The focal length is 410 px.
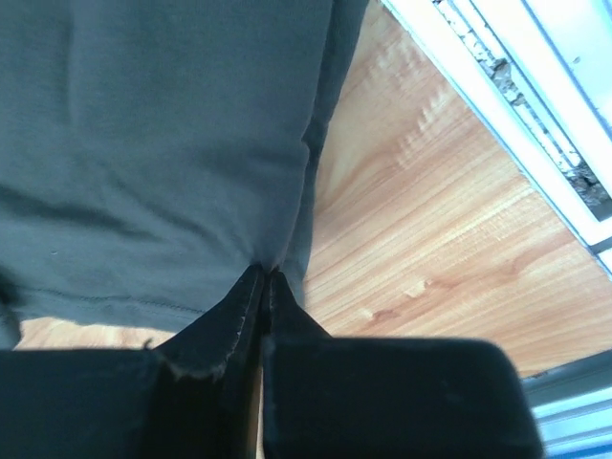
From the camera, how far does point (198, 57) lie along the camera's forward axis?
0.102 metres

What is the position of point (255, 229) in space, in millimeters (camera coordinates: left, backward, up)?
(18, -147, 0)

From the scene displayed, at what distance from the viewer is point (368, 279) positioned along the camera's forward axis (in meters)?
0.172

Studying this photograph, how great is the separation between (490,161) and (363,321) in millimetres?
92

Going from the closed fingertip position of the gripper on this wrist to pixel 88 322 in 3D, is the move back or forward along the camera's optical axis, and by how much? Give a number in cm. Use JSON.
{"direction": "forward", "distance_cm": 4.2}

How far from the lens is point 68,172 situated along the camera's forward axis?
0.128m

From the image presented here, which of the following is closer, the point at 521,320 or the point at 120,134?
the point at 120,134

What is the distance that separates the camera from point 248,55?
0.102 metres

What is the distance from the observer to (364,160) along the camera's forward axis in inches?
5.31

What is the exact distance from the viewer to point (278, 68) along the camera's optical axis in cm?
10.5

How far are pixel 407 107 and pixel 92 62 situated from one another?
3.45 inches

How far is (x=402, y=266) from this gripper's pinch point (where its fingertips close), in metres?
0.056

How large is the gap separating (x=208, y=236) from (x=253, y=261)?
0.020 metres

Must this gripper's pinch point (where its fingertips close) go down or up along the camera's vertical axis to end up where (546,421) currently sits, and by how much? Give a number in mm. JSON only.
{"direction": "down", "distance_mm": 93}

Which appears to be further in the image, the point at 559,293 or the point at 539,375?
the point at 539,375

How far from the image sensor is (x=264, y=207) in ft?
0.460

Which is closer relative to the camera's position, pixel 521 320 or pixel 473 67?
pixel 473 67

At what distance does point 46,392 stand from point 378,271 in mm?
146

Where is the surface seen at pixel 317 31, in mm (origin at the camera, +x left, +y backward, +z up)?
(-3, -99, 48)

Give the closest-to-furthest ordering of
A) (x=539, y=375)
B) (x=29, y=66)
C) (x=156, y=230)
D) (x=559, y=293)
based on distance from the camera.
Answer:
(x=29, y=66) → (x=156, y=230) → (x=559, y=293) → (x=539, y=375)

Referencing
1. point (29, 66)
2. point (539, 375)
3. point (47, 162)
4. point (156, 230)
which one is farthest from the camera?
point (539, 375)

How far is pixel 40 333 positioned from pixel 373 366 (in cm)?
23.5

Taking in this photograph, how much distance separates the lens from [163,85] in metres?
0.107

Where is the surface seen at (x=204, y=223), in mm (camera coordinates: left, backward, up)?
(37, -148, 2)

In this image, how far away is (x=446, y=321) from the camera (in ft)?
0.616

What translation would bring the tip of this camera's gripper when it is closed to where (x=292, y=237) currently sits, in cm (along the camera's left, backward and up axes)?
(-1.0, -0.1, 1.4)

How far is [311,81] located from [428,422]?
9.4 cm
